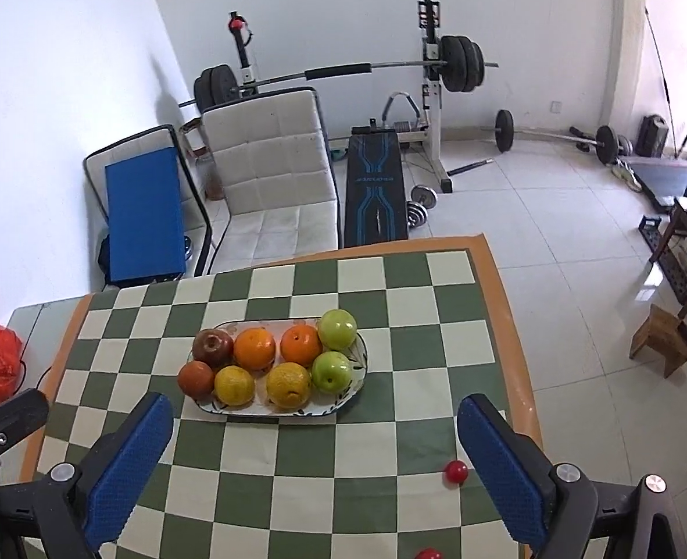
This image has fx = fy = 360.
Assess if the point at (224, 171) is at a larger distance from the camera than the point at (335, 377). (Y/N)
Y
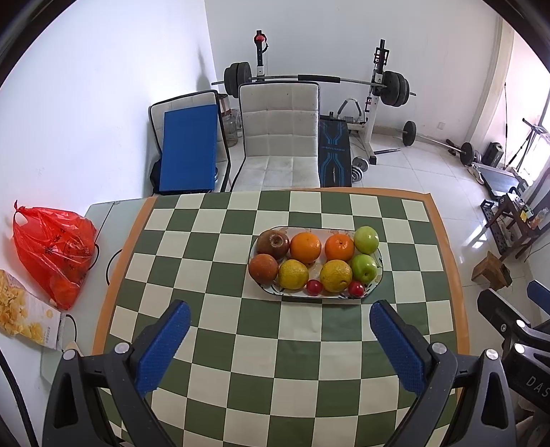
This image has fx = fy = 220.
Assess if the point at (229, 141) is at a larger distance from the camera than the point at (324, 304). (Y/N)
Y
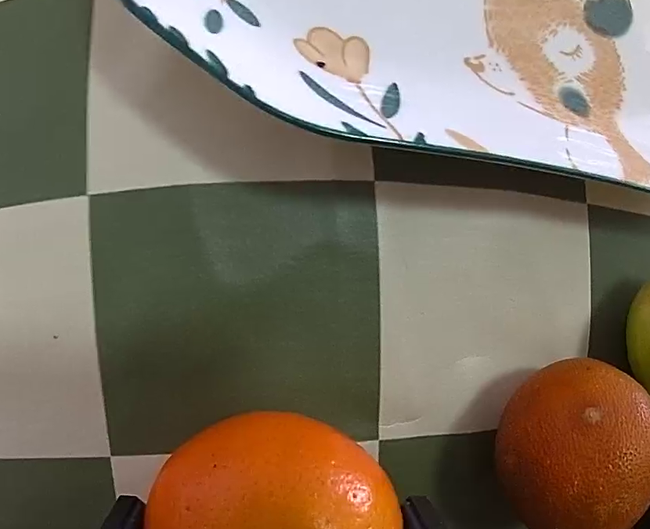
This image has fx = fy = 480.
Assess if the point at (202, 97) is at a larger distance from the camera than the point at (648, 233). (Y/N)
N
